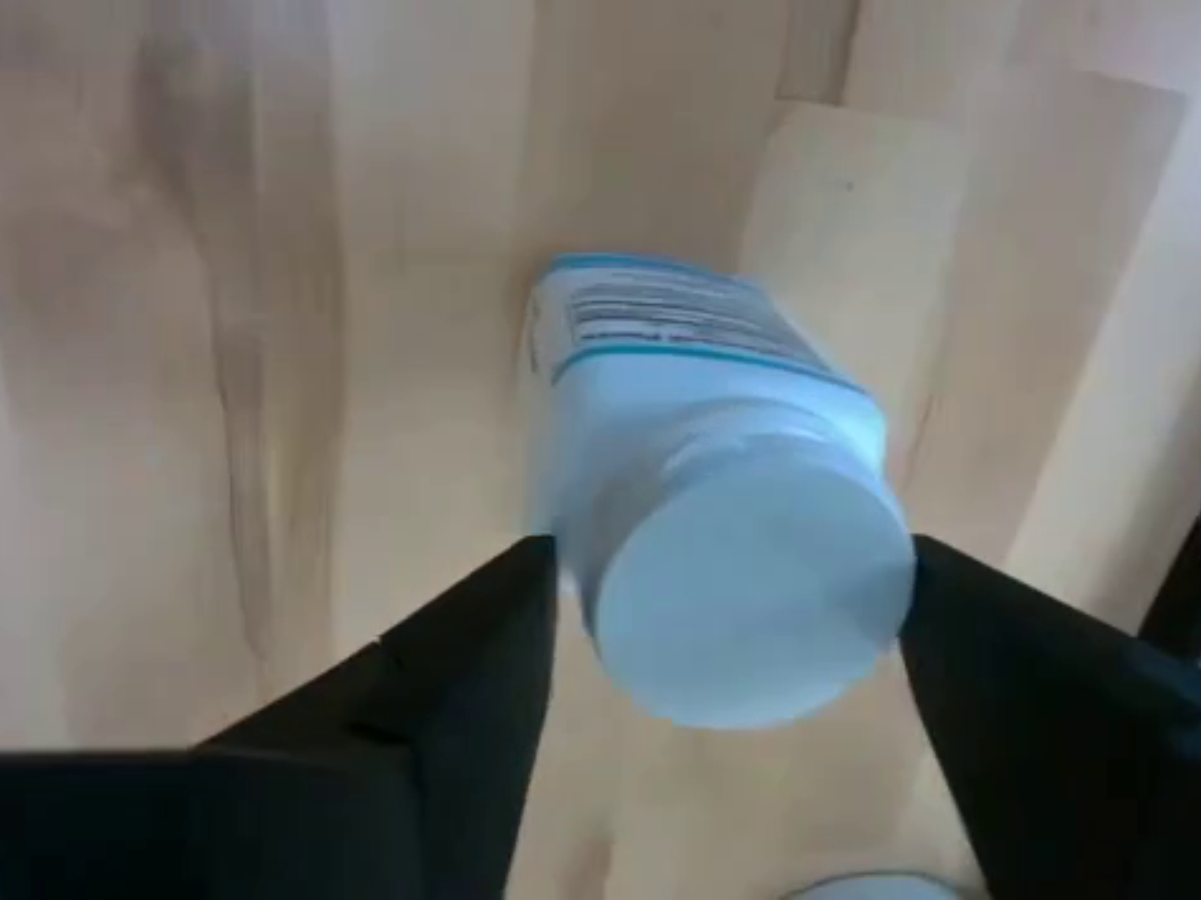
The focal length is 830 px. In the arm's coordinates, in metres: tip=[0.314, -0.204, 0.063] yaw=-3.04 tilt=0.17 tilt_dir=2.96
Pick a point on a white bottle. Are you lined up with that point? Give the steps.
White bottle: pixel (711, 506)
Spot straight below the gripper: (745, 582)
Gap right in the image ≈ -0.008 m
Gap up in the image ≈ 0.018 m
Image right, in the arm's axes = (cos(yaw), sin(yaw)) = (cos(-3.04), sin(-3.04)) = (-0.995, -0.101)
Image up, in the arm's axes = (-sin(yaw), cos(yaw)) = (0.101, -0.995)
Move = gap right × image right + gap up × image up = -0.008 × (-0.995, -0.101) + 0.018 × (0.101, -0.995) = (0.010, -0.017) m
Target = tip + move = (0.314, -0.204) + (0.010, -0.017) = (0.324, -0.221) m
Distance to move = √(0.010² + (-0.017)²) = 0.01972 m
Lined up (within 0.02 m)? 0.01972 < 0.02, so yes
